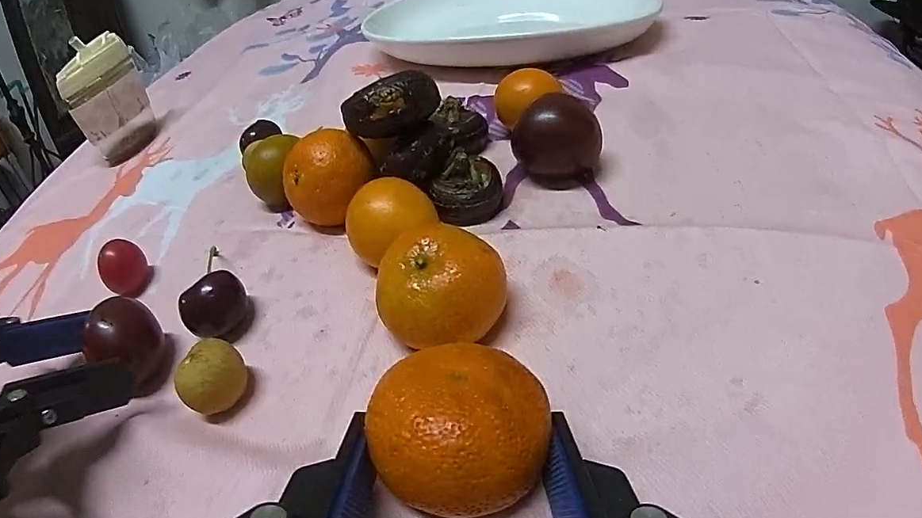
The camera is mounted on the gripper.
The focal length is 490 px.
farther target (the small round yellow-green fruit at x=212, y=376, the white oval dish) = The white oval dish
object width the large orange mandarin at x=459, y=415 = 41 mm
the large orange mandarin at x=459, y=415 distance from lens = 96 mm
